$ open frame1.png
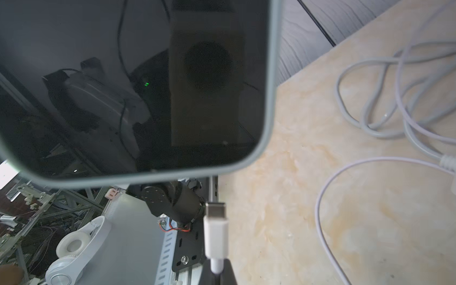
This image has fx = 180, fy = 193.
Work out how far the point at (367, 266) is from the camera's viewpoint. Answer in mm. 192 mm
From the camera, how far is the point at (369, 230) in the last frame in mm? 211 mm
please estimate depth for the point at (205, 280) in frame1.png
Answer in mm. 72 mm
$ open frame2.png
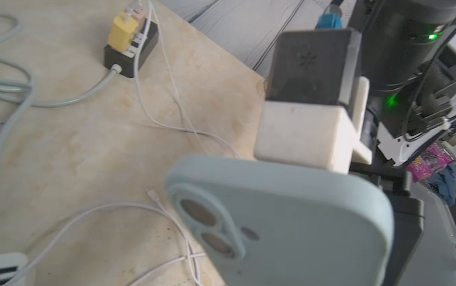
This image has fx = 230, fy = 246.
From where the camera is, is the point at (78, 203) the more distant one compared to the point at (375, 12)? yes
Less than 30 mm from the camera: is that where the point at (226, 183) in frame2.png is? no
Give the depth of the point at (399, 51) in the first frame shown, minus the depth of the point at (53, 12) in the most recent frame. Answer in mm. -113 mm
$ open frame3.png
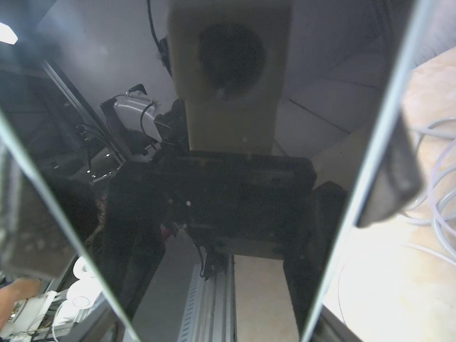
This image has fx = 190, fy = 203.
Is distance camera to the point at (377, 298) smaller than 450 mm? yes
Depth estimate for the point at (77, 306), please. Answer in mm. 522 mm
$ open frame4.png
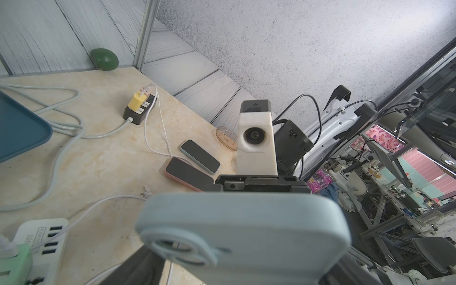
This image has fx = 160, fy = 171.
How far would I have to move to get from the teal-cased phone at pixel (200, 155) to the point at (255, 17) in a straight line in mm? 669 mm
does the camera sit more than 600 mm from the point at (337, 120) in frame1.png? no
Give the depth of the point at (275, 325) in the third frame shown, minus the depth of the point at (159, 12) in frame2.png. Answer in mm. -374 mm
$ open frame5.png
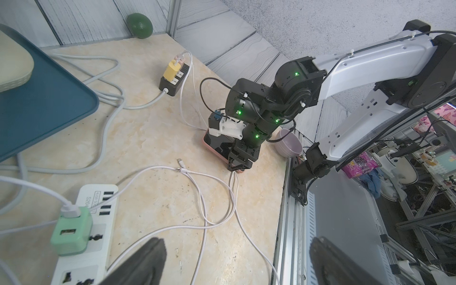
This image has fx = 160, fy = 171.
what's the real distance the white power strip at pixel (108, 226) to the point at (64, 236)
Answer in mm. 61 mm
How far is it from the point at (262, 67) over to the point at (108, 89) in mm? 584 mm
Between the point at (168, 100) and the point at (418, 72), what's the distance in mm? 550 mm
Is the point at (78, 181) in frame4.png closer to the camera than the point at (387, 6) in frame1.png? yes
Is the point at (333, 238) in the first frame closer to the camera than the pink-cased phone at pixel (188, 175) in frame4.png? yes
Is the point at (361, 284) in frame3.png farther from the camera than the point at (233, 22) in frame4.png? no
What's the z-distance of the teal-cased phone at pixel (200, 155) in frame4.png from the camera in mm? 423 mm
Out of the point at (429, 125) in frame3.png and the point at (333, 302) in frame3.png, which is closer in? the point at (333, 302) in frame3.png
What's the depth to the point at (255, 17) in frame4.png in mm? 715 mm
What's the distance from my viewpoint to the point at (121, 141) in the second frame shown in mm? 379 mm
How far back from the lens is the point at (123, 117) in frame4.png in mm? 391 mm
